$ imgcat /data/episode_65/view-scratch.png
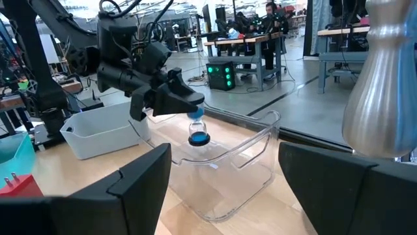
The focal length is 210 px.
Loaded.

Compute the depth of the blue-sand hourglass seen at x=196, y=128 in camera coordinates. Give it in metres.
Somewhere near 0.426 m.
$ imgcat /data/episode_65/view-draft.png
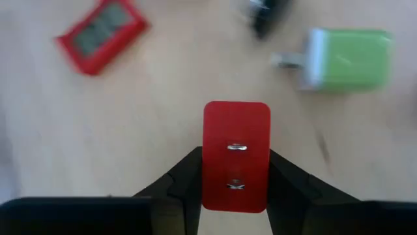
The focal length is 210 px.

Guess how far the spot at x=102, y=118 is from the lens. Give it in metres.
0.167 m from the camera.
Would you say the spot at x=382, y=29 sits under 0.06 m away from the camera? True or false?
False.
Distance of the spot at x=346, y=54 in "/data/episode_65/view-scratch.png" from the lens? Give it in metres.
Approximately 2.548 m.
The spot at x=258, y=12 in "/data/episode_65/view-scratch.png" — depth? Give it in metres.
I'd say 3.574 m.
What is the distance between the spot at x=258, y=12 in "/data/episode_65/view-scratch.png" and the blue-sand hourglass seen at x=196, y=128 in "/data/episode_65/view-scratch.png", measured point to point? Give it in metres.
That's roughly 3.725 m.
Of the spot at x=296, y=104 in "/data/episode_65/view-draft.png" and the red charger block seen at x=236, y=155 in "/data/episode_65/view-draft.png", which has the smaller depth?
It's the red charger block seen at x=236, y=155 in "/data/episode_65/view-draft.png".
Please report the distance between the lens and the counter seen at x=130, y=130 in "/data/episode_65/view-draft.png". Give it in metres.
I'd estimate 0.163 m.
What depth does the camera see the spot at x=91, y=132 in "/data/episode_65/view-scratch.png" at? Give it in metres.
The depth is 0.608 m.
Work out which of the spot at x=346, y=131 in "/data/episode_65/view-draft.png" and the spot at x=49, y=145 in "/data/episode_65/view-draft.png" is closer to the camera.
Going with the spot at x=346, y=131 in "/data/episode_65/view-draft.png".
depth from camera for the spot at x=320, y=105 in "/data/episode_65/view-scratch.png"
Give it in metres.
Depth: 2.552 m.
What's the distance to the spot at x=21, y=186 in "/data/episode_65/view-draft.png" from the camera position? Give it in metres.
Looks like 0.177 m.
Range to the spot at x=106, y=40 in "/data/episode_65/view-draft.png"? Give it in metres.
0.154 m or so.
